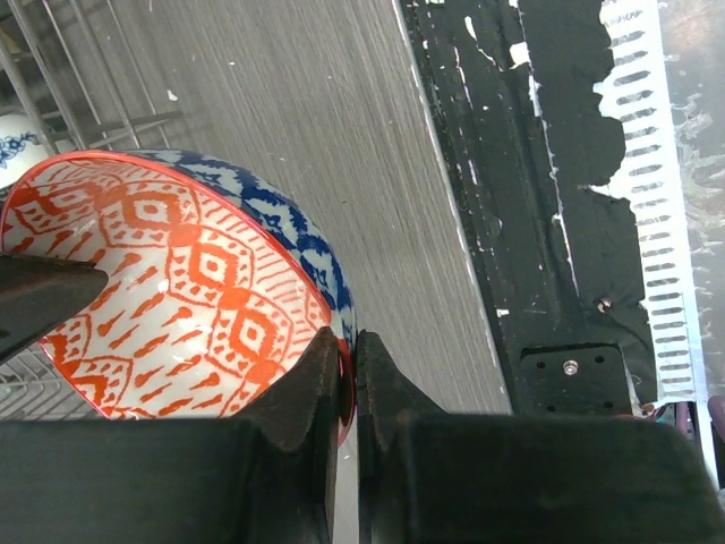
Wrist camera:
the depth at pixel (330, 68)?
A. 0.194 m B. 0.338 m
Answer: B. 0.338 m
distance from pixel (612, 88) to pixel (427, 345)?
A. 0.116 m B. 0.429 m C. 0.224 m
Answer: C. 0.224 m
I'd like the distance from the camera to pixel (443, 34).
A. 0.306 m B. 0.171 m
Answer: A. 0.306 m
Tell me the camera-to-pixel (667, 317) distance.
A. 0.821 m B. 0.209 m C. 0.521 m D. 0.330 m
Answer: D. 0.330 m
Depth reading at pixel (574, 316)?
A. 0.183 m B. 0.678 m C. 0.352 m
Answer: C. 0.352 m
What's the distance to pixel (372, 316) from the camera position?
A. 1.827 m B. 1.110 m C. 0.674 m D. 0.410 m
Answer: D. 0.410 m
